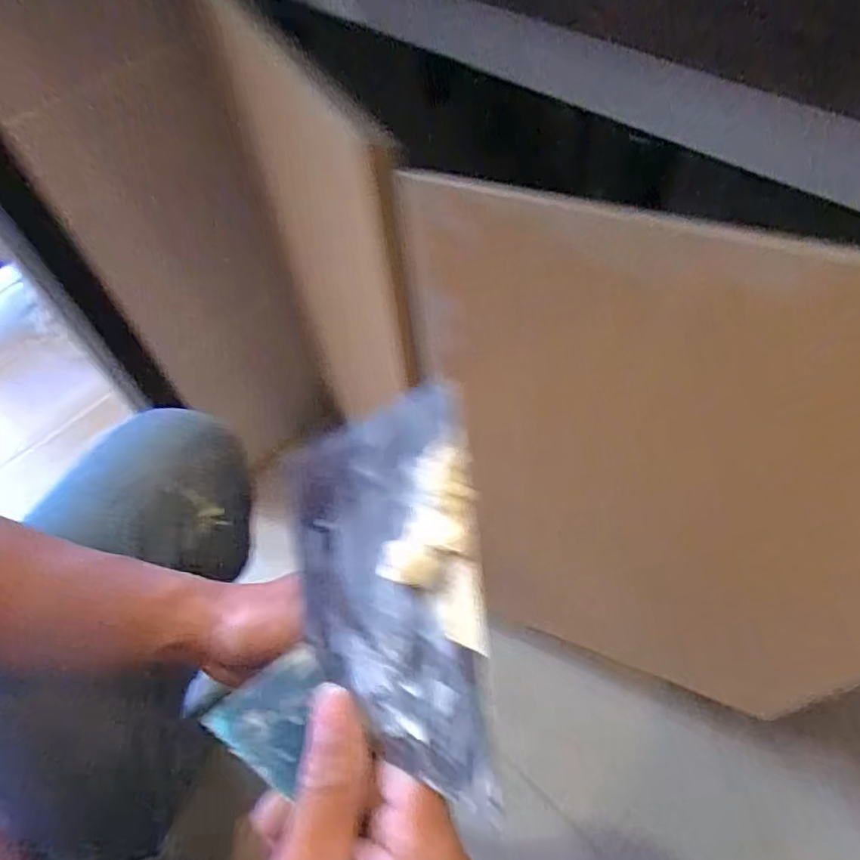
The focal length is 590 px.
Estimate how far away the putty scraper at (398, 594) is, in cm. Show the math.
Endpoints: (429, 384), (474, 807)
Physical size ≈ 16.2 cm
Apparent size = √((474 - 429)² + (807 - 384)²) = 425 px
Distance from the camera = focal length × physical size / apparent size = 590 × 16.2 / 425 = 22.5 cm
